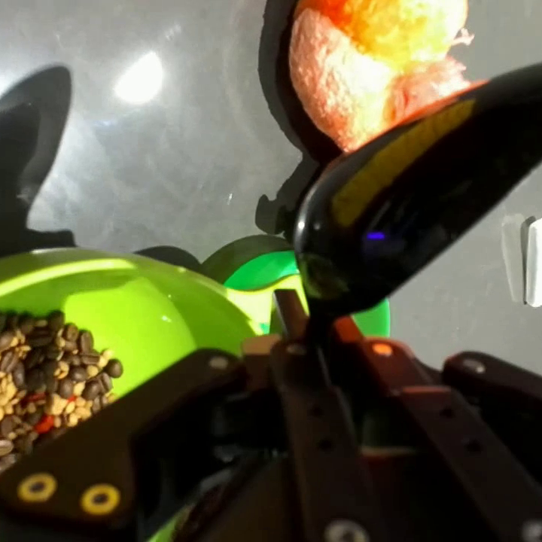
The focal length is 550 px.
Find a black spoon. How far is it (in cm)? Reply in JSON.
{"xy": [436, 181], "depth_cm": 11.2}
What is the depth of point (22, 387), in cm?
23.3
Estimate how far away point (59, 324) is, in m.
0.240
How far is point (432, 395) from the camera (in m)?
0.103
